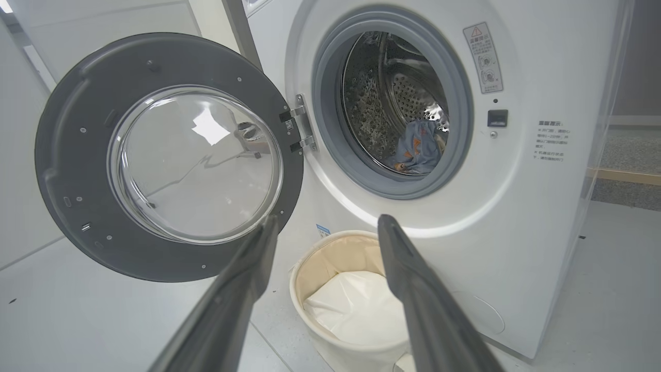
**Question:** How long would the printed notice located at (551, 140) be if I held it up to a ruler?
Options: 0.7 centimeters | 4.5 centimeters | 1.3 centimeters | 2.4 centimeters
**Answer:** 4.5 centimeters

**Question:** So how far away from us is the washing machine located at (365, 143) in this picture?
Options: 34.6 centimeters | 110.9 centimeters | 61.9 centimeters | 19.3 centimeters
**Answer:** 61.9 centimeters

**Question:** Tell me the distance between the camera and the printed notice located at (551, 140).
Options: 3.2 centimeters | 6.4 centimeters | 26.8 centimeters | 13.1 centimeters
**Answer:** 26.8 centimeters

